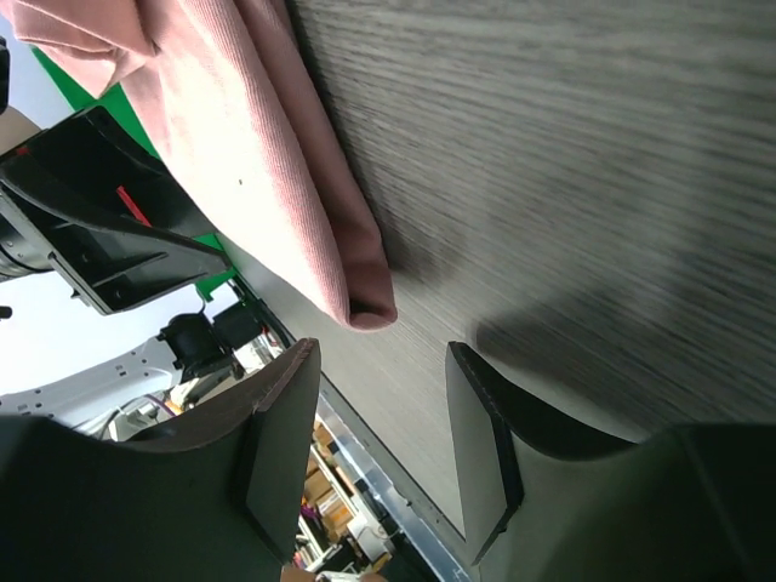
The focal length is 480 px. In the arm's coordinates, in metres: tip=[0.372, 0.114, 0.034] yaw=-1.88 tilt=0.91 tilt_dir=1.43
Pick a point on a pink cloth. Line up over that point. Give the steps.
Pink cloth: pixel (216, 84)
Spot straight below the gripper: (437, 308)
Gap right in the image ≈ -0.077 m
Gap up in the image ≈ 0.051 m
Image right, in the arm's axes = (cos(yaw), sin(yaw)) = (cos(-1.88), sin(-1.88)) = (-0.304, -0.953)
Image up, in the arm's axes = (-sin(yaw), cos(yaw)) = (0.953, -0.304)
Move = gap right × image right + gap up × image up = -0.077 × (-0.304, -0.953) + 0.051 × (0.953, -0.304) = (0.072, 0.058) m
Target = tip + move = (0.372, 0.114) + (0.072, 0.058) = (0.444, 0.172) m
Distance to move = √(0.072² + 0.058²) = 0.092 m
Lined up before moving (within 0.02 m)? 0.092 ≥ 0.02, so no
